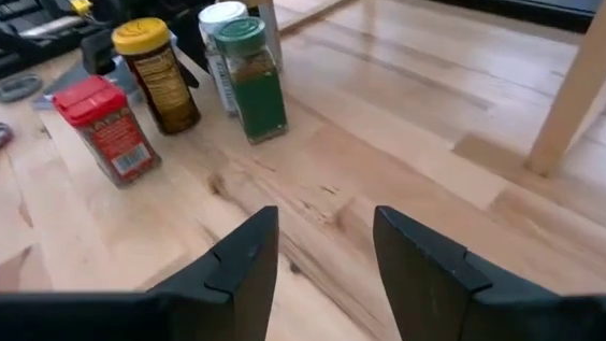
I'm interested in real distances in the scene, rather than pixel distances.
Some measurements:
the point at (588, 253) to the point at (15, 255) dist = 421 mm
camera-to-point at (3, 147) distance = 390 mm
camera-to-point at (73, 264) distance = 270 mm
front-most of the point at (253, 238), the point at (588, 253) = the point at (253, 238)
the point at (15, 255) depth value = 283 mm
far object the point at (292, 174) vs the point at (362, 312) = the point at (292, 174)
